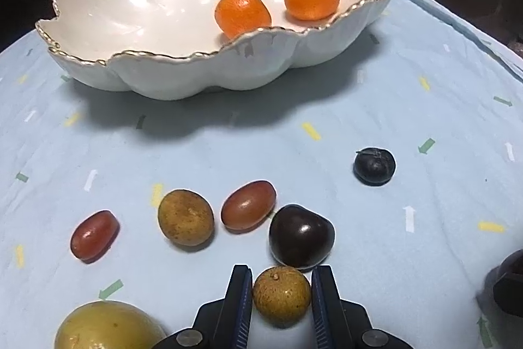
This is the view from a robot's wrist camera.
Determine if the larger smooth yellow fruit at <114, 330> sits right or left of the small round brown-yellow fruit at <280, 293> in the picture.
left
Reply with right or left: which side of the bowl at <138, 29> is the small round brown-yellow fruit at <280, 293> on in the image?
right
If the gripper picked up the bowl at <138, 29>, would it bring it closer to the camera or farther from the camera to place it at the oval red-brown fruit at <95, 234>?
closer
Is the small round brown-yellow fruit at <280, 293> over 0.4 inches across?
yes
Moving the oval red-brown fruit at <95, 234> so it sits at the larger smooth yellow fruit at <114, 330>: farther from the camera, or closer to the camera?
closer
